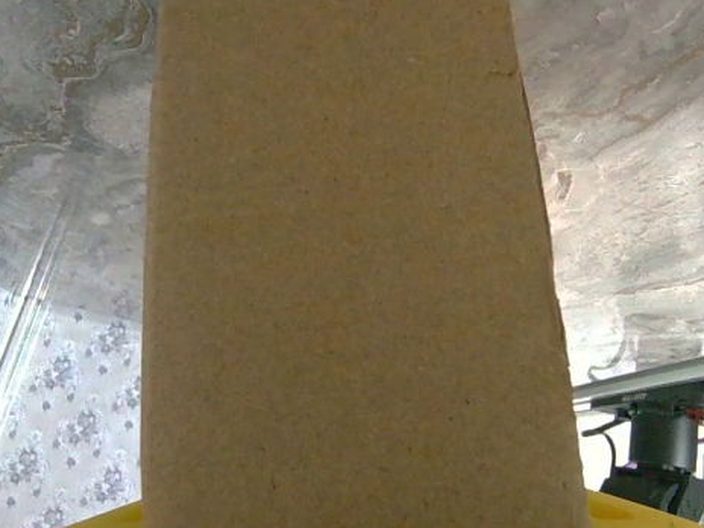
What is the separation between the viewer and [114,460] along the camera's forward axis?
0.81 m

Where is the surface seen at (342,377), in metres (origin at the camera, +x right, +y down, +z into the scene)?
(-0.001, 0.013, 0.070)

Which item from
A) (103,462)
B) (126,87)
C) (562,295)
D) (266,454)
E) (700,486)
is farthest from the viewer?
(103,462)

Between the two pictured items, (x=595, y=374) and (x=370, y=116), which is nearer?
(x=370, y=116)

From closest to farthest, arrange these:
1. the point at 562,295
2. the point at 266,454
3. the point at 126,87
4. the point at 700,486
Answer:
the point at 266,454, the point at 126,87, the point at 562,295, the point at 700,486

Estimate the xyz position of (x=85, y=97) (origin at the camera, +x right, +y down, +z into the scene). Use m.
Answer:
(-0.117, -0.073, 0.267)

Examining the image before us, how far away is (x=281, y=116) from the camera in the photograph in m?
0.08

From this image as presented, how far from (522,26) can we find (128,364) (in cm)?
80.6

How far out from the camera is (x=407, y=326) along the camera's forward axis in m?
0.07

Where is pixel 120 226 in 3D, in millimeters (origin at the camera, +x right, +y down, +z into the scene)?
(-167, -26, 435)

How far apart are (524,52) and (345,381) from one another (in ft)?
0.47

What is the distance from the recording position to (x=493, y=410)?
6.8 centimetres

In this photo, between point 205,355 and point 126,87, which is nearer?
point 205,355

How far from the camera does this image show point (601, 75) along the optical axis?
18.0 cm

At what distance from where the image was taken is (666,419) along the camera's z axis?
1.854ft

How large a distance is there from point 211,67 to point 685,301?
33.2 cm

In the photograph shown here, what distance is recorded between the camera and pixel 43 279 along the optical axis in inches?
27.33

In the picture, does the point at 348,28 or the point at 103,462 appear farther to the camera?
the point at 103,462

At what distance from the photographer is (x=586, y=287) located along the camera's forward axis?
34.7 centimetres

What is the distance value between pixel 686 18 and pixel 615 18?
0.02m

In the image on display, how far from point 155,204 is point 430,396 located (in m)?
0.04

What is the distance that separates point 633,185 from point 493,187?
185 millimetres

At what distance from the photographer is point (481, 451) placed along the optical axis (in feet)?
0.22
